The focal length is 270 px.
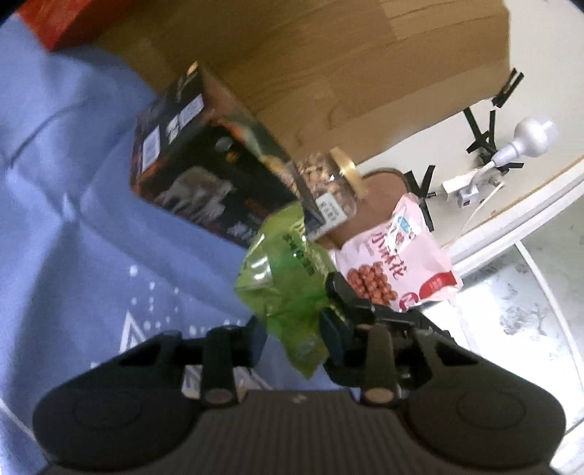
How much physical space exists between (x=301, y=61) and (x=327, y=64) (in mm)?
35

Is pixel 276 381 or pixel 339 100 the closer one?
pixel 276 381

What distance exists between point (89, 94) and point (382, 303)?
1.773 ft

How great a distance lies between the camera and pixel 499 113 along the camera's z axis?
0.393 m

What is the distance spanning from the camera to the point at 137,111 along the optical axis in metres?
0.195

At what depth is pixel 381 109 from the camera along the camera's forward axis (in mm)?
364

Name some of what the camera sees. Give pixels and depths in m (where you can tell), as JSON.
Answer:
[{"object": "black box", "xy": [204, 175], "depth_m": 0.180}, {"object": "pink snack bag", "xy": [402, 259], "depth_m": 0.486}, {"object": "blue cloth", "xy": [73, 227], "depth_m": 0.103}, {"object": "small wrapped snack", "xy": [286, 280]}, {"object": "wooden headboard", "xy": [329, 73], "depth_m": 0.309}, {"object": "nut jar", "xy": [329, 183], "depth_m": 0.355}]

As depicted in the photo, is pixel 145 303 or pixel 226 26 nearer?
pixel 145 303

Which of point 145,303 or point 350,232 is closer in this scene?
point 145,303

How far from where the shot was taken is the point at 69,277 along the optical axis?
92 mm

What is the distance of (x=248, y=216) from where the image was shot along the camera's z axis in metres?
0.238

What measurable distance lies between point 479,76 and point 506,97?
0.110m

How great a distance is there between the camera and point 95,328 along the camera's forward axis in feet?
0.316

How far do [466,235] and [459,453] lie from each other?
2.623 feet

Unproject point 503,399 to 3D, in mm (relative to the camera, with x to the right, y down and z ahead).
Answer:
(53, 38, 47)

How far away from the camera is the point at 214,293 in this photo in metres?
0.198

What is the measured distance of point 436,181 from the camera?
0.507m

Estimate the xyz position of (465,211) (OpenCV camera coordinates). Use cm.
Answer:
(43.2, -10.4, 60.8)
